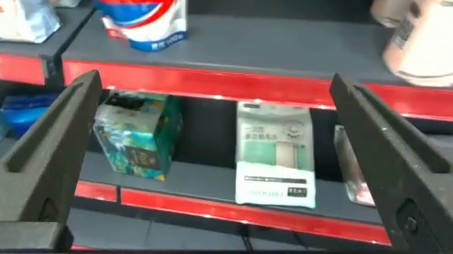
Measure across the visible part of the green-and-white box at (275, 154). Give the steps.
True size ~ 16.2 cm
Opposite edges: (237, 154), (312, 155)
Apparent size = sqrt((312 - 237)**2 + (155 - 154)**2) = 75 px
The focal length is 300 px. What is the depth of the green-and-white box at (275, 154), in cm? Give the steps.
Depth = focal length * true size / apparent size = 300 * 16.2 / 75 = 64.8 cm
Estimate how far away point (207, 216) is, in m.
0.669
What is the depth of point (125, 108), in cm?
62.5
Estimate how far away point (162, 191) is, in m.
0.678
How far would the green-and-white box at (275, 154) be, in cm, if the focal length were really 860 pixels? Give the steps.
Depth = focal length * true size / apparent size = 860 * 16.2 / 75 = 185.8 cm
